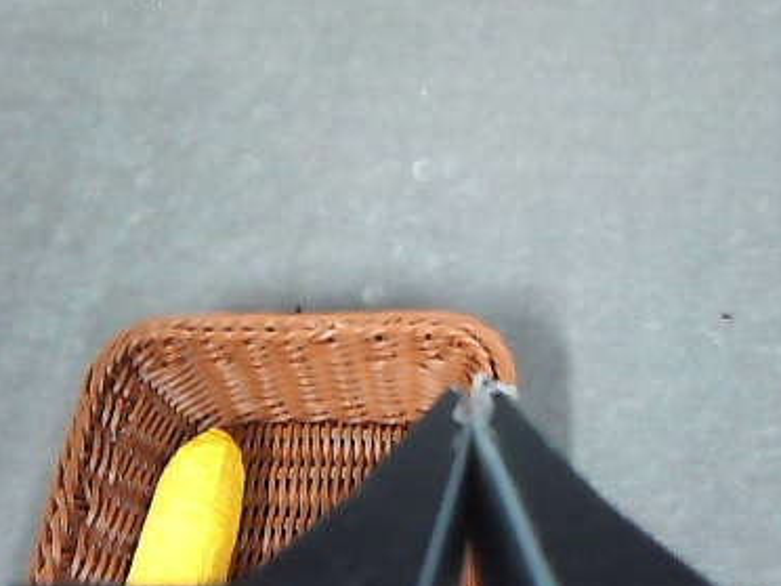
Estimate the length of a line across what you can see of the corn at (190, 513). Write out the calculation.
Physical span ≈ 3.9 cm
Endpoints: (152, 502), (238, 528)
Span in pixels = √((238 - 152)² + (528 - 502)²) = 90 px
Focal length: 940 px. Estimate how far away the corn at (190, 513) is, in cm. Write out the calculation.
Depth = focal length · physical span / span in pixels = 940 · 3.9 / 90 = 40.7 cm
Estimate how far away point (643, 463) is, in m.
0.44
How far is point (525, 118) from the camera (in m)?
0.55
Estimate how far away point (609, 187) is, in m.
0.52
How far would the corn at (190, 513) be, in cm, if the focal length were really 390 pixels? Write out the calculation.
Depth = focal length · physical span / span in pixels = 390 · 3.9 / 90 = 16.9 cm
